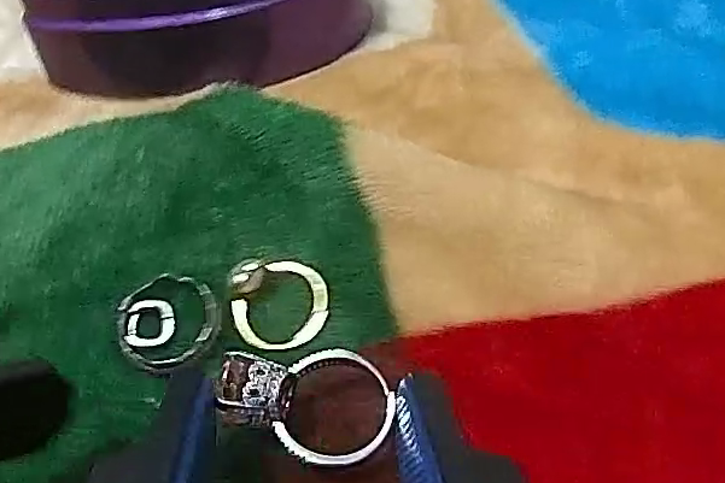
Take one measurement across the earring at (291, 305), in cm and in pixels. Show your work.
Real span ≈ 2.0 cm
Edges: (231, 305), (328, 305)
Span in the image = 328 - 231 = 97 px
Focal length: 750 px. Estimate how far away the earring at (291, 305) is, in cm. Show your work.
Distance from the camera = focal length · real span / span in the image = 750 · 2.0 / 97 = 15.5 cm
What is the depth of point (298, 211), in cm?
15.9
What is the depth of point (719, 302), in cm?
11.8
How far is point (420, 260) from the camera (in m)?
0.142
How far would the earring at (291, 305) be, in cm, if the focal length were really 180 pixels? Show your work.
Distance from the camera = focal length · real span / span in the image = 180 · 2.0 / 97 = 3.7 cm
